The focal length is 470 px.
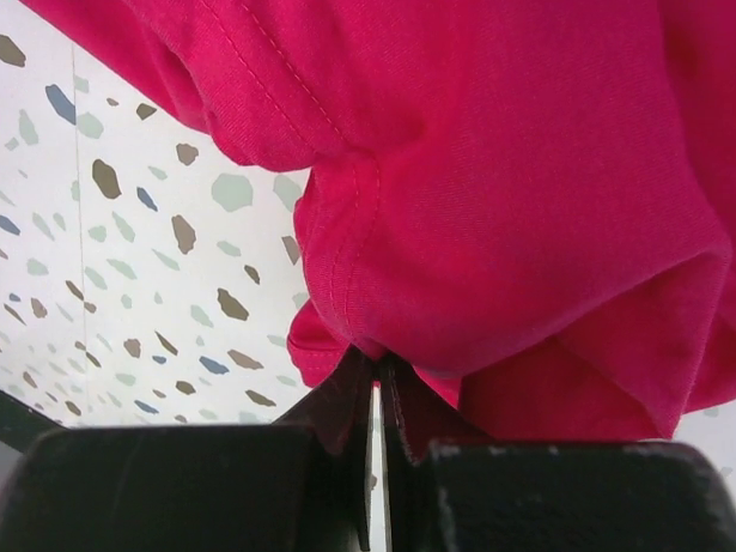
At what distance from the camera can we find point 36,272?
0.277 m

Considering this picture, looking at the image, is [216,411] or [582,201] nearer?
[582,201]

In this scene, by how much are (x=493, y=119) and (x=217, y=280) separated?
0.160 metres

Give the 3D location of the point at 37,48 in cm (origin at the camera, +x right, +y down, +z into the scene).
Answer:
(-12.4, -8.5, 18.0)

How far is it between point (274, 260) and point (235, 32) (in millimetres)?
108

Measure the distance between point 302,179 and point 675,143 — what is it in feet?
0.377

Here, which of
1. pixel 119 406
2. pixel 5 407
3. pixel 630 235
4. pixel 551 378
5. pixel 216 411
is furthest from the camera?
pixel 5 407

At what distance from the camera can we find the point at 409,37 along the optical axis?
3.92 inches

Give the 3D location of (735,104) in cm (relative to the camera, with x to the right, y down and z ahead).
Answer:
(8.4, -3.9, 10.5)

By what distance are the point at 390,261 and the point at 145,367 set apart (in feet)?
0.783

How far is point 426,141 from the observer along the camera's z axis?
0.108 metres

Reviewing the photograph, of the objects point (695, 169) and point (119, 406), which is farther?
point (119, 406)

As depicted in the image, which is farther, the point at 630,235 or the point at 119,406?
the point at 119,406

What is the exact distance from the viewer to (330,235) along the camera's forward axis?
0.129 m

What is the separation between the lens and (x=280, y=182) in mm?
175

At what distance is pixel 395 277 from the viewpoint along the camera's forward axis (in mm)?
117

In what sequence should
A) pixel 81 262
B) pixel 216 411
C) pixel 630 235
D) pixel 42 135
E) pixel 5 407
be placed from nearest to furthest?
pixel 630 235 < pixel 42 135 < pixel 81 262 < pixel 216 411 < pixel 5 407

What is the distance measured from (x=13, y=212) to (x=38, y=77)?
9.4 centimetres

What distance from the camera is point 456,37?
0.321 feet

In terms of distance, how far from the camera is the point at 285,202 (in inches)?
7.08

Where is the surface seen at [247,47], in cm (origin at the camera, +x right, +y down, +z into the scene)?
(-2.6, -4.9, 10.2)

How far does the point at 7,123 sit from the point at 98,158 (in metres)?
0.047

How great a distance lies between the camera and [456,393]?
0.465ft
